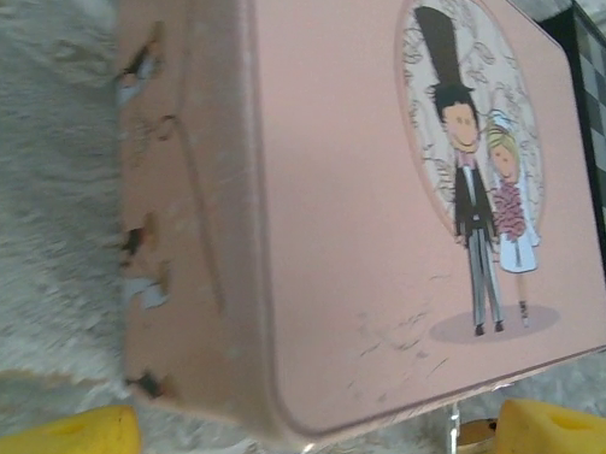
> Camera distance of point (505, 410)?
It's about 8.7 centimeters away.
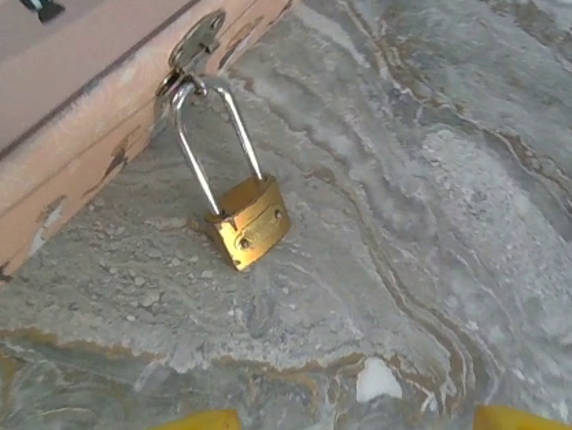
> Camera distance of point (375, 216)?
It's about 24.2 centimeters away.
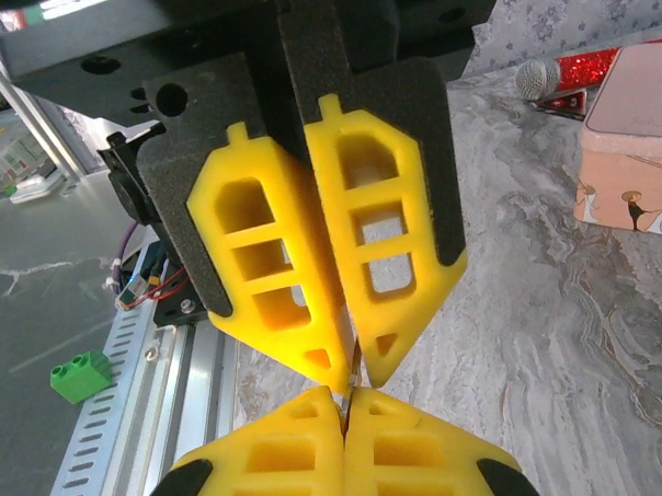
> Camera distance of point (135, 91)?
It's about 9.1 centimeters away.
